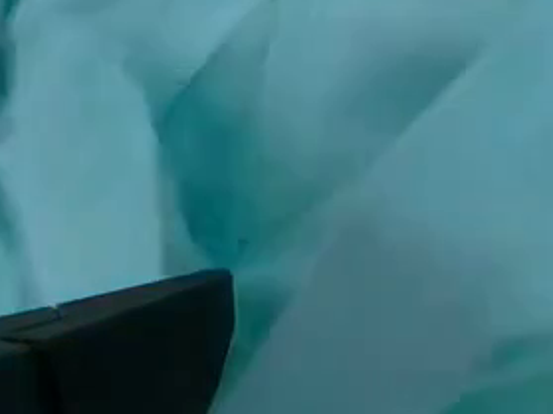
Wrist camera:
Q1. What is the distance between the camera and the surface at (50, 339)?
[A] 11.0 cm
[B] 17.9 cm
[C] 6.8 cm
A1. C

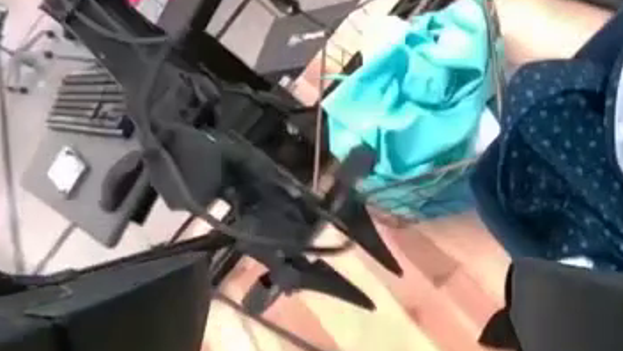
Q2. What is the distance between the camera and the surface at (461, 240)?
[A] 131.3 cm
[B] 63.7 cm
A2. B

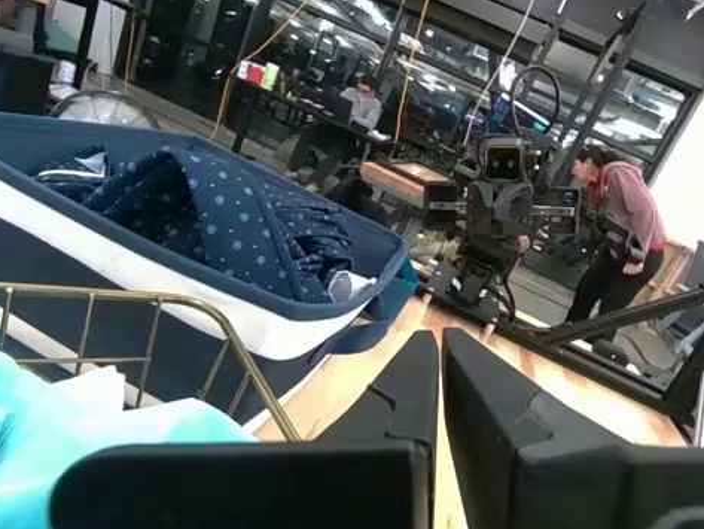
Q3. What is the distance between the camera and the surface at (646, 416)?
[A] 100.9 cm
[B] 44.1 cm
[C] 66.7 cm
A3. C

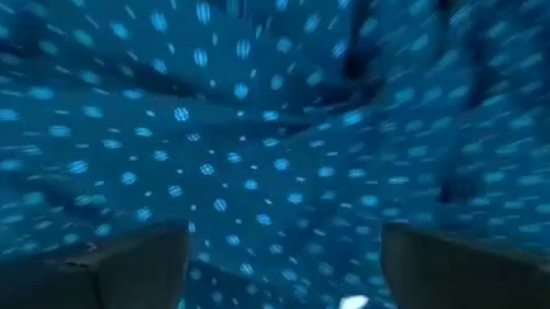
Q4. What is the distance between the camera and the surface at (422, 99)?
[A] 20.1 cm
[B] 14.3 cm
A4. A

